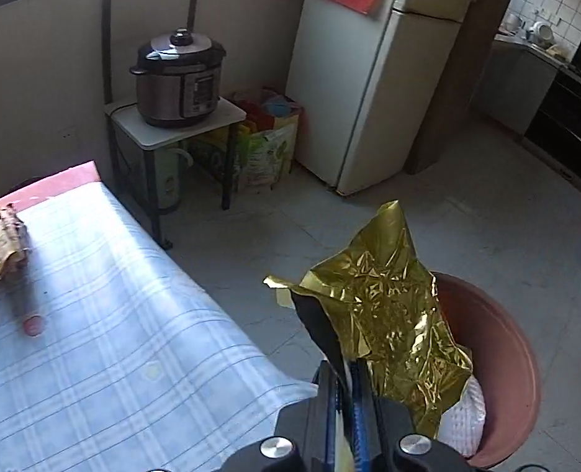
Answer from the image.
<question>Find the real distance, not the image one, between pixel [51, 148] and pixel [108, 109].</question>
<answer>0.26 m</answer>
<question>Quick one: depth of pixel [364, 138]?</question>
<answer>1.50 m</answer>
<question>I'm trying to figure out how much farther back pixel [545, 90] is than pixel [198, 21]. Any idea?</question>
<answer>1.03 m</answer>
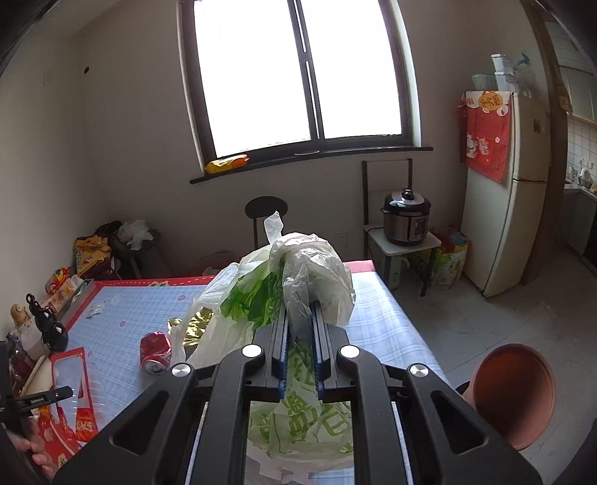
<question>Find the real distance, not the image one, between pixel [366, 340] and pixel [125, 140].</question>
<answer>1.67 m</answer>
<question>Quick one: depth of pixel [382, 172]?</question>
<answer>1.36 m</answer>
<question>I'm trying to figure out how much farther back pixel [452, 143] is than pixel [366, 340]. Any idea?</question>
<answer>0.83 m</answer>
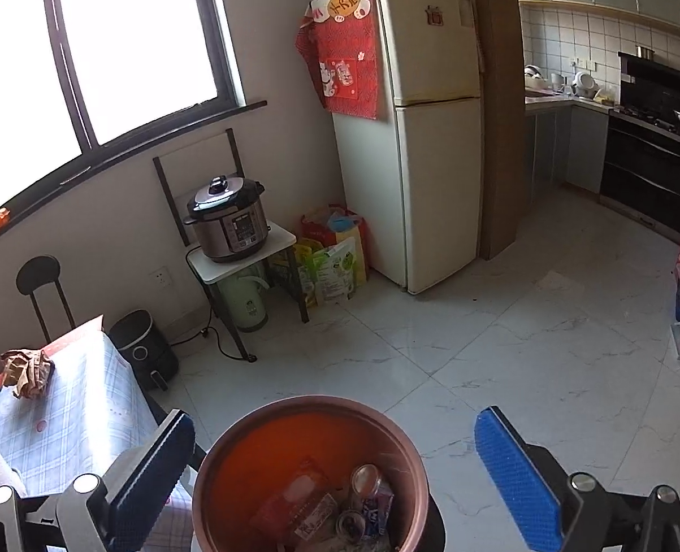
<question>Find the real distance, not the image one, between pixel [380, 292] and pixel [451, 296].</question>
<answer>0.35 m</answer>
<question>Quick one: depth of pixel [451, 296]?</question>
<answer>1.59 m</answer>
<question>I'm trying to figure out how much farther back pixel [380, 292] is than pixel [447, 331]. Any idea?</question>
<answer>0.27 m</answer>
